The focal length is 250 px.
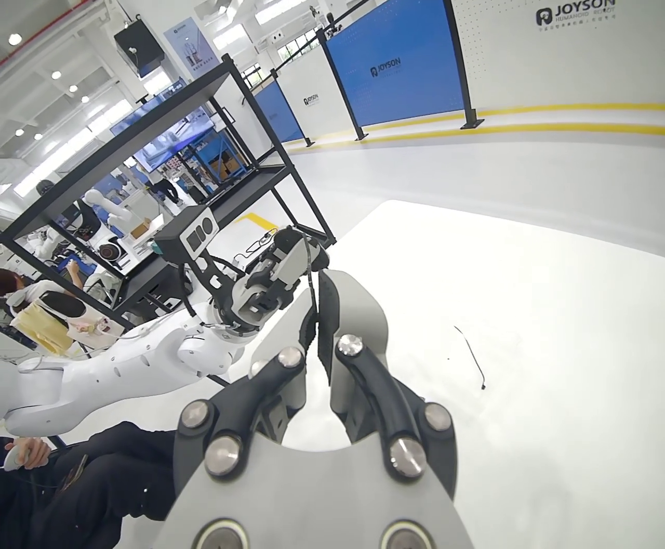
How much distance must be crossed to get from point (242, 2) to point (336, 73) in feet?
7.190

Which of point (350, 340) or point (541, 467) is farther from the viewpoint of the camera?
point (541, 467)

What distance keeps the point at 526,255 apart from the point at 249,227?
2.732m

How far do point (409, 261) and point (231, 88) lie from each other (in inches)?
183.16

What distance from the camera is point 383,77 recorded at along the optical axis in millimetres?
2523

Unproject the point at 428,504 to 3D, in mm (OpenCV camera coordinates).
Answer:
(21, 47, 51)

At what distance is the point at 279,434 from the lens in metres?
0.085

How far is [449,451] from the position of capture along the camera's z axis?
0.206ft

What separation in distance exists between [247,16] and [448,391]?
5.499 meters

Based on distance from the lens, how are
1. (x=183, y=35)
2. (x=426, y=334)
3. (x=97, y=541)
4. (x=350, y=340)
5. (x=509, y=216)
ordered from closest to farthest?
(x=350, y=340)
(x=426, y=334)
(x=97, y=541)
(x=509, y=216)
(x=183, y=35)

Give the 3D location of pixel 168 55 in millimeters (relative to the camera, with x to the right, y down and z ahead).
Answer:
(-2002, -2821, 2987)

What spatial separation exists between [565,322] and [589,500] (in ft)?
0.617

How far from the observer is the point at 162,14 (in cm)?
277.9

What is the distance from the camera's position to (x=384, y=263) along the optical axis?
53.5 centimetres

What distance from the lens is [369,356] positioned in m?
0.081

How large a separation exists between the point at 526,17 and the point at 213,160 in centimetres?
344.5

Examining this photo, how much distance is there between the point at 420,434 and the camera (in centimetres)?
6.7

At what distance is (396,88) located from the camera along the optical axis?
2512mm

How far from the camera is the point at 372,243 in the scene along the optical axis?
0.605 m

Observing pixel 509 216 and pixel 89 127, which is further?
pixel 89 127

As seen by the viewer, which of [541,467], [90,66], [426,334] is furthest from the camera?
[90,66]

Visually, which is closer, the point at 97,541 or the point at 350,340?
the point at 350,340

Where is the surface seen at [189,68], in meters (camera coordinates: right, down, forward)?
(-1.804, -2.762, 3.160)
